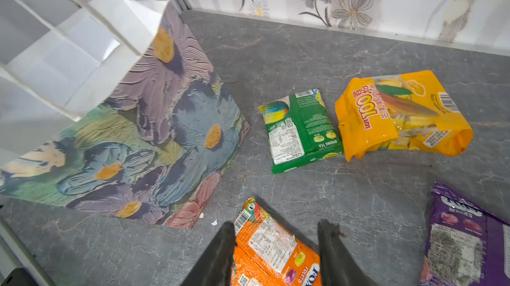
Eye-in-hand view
If this photo were rotated 90 degrees counterclockwise, would the green packet near x=305, y=141 be above or below the yellow packet near x=397, y=112?
1: above
2: below

2: below

Which is nearer to bumping into the top border of the picture: the orange multicoloured packet near x=275, y=271 or the yellow packet near x=397, y=112?
1: the orange multicoloured packet
2: the yellow packet

2: the yellow packet

If a gradient fades the image to black at its top edge, which of the orange multicoloured packet near x=275, y=271 or the green packet near x=305, y=141 would be dimmed more?
1: the green packet
2: the orange multicoloured packet

1: the green packet

Which way should the yellow packet near x=397, y=112 slide to get closer to the centre of the photo, left or right?
1: right
2: left

2: left

